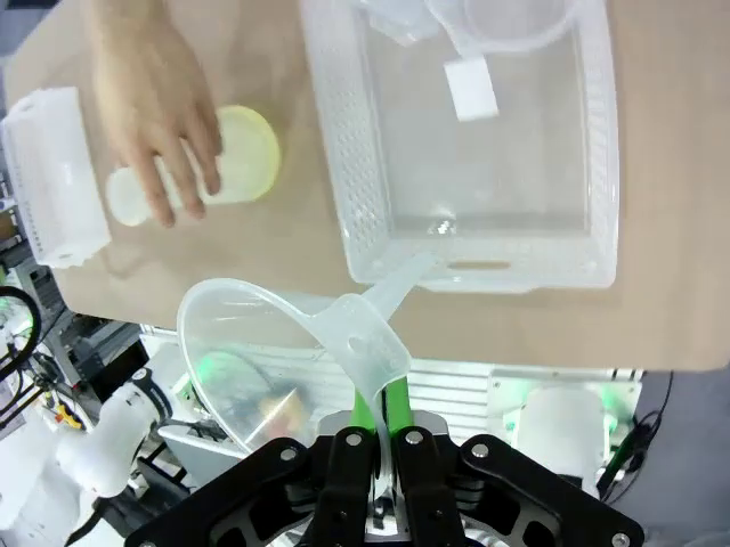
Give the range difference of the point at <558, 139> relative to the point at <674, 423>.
-0.871 m
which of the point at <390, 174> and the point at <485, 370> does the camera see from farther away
the point at <485, 370>
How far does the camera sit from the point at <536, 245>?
0.337 m
